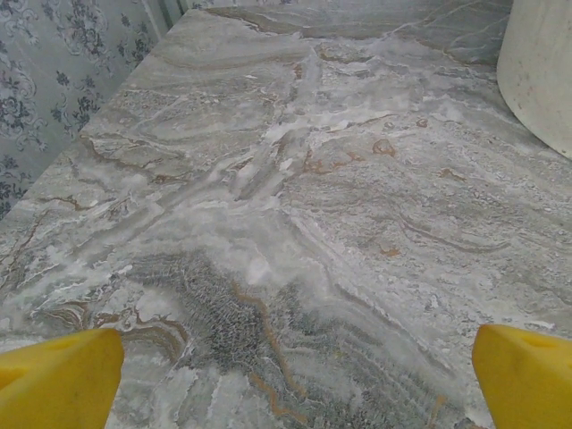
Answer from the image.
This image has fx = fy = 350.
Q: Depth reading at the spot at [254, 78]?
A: 11.3 in.
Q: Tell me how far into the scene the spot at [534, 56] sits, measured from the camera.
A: 7.0 in.
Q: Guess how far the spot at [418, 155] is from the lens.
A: 8.2 in.
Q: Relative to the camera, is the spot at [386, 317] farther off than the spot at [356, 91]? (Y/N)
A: N.
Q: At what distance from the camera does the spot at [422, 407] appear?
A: 5.1 in.
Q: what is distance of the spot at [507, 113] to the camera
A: 8.6 in.
